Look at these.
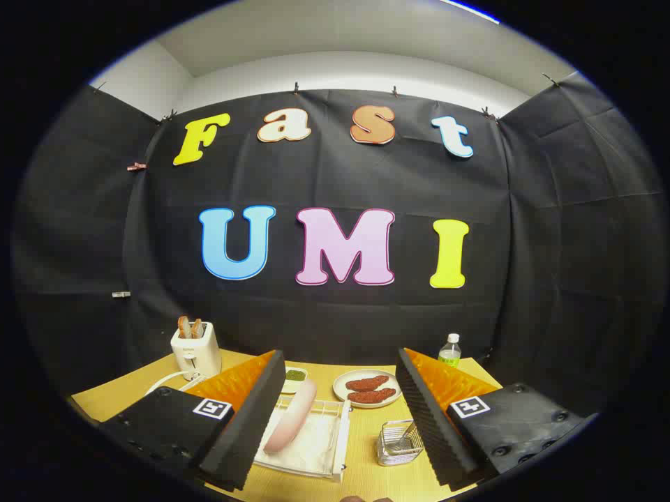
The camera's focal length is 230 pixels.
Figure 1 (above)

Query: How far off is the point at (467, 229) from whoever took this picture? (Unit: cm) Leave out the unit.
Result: 81.8
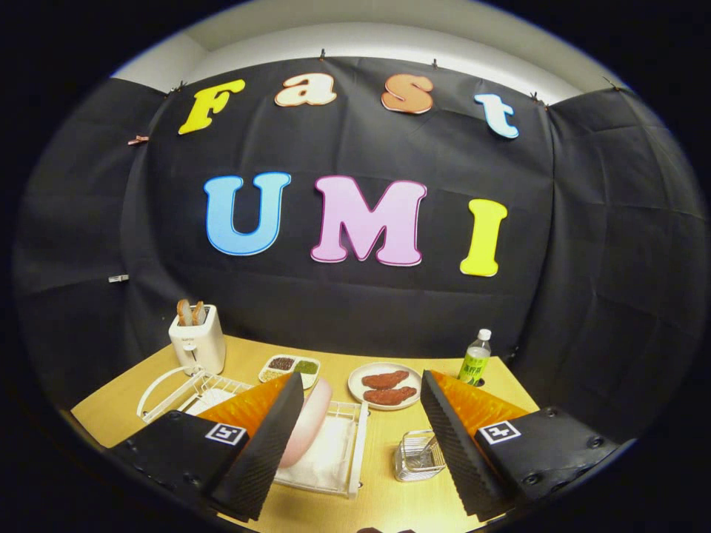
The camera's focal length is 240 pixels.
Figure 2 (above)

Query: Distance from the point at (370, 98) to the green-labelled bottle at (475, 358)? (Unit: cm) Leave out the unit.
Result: 99.2
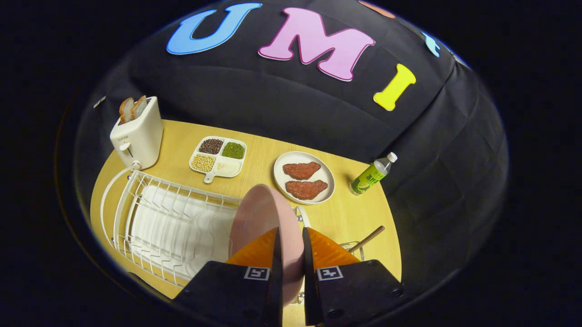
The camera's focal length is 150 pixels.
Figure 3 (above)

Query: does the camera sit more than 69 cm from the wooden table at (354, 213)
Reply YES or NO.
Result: NO.
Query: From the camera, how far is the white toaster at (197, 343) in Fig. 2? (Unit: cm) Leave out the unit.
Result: 47.5
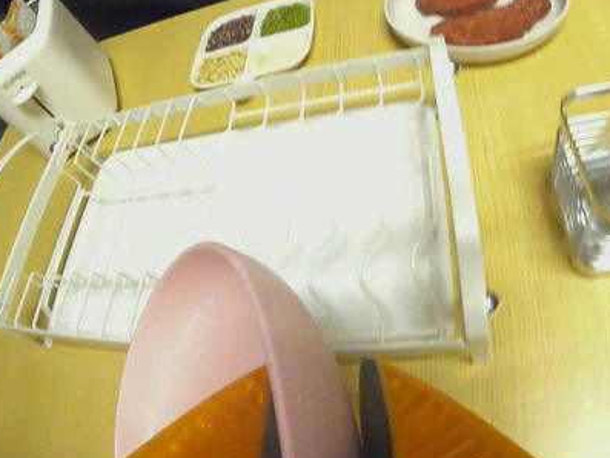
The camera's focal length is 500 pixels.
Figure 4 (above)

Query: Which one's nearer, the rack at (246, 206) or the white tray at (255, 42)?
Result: rack
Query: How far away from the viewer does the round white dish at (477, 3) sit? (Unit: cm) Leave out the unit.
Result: 45.1
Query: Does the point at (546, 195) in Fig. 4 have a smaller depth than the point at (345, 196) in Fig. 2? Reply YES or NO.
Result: YES.
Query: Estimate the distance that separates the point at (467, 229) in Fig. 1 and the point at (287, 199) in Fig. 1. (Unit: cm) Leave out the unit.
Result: 72.1
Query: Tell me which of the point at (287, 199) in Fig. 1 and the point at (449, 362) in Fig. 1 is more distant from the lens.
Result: point at (287, 199) in Fig. 1
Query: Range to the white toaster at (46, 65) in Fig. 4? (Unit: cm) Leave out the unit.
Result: 47.6
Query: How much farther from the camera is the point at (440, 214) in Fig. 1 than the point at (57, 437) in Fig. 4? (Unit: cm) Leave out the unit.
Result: 43.2
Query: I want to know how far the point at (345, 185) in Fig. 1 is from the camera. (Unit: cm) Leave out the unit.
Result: 82.4
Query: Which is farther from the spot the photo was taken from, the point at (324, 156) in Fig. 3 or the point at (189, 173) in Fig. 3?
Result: point at (324, 156) in Fig. 3
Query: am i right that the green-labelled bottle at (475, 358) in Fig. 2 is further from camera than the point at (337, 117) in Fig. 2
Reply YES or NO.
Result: NO.
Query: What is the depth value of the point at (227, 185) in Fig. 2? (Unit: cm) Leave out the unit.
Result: 70.6
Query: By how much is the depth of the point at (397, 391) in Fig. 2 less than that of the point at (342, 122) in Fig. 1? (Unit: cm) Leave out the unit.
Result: 34.2
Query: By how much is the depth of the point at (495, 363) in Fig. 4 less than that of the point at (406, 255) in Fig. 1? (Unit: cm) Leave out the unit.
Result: 50.8
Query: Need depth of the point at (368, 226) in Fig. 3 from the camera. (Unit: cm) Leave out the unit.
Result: 40.6
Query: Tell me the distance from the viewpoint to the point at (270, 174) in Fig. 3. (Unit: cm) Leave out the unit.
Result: 42.9
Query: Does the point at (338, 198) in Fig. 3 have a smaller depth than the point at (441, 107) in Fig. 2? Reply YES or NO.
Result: YES.
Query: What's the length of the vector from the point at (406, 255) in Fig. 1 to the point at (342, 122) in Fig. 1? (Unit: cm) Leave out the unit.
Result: 69.8
